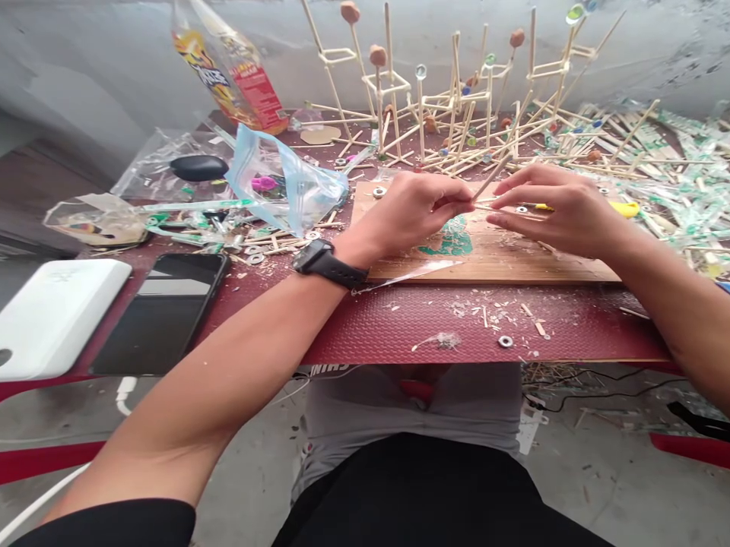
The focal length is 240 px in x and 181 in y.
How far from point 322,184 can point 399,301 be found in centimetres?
21.8

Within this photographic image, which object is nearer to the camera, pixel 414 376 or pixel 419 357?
pixel 419 357

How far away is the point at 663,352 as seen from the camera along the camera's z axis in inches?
7.19

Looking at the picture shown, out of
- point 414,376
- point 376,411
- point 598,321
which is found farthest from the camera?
point 414,376

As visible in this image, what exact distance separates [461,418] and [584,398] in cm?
86.0

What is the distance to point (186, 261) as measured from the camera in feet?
1.085

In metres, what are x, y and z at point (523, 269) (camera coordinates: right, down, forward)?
(0.172, -0.006, 0.233)

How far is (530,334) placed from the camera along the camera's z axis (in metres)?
0.215

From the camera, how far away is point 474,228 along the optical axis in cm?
27.5

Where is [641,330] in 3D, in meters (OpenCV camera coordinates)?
(0.286, 0.079, 0.194)

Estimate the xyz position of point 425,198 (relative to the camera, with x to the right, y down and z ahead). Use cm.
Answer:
(5.0, -8.3, 19.4)

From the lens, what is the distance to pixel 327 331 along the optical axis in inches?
10.29

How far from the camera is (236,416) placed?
0.209 meters

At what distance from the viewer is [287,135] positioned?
1.512 feet

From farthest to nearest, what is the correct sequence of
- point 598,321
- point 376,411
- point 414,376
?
point 414,376 > point 376,411 > point 598,321

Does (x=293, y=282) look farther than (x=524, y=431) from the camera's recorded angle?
No

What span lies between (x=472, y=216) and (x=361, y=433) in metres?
0.521

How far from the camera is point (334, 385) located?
0.526 metres

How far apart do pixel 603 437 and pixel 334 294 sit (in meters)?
1.352

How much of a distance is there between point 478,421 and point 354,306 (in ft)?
1.449

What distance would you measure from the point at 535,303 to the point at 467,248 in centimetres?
11.2

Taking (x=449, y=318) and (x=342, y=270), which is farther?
(x=449, y=318)

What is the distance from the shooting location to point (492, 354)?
8.39 inches
